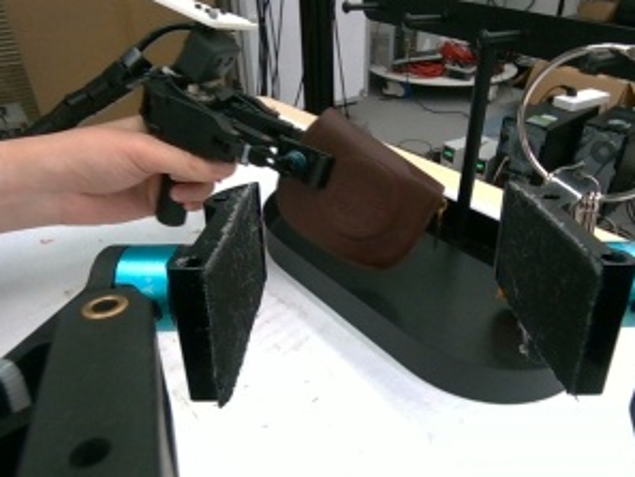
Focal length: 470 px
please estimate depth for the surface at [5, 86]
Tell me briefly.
About 213.6 centimeters from the camera.

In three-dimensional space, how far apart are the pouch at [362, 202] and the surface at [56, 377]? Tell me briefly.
Somewhere around 26.8 centimeters.

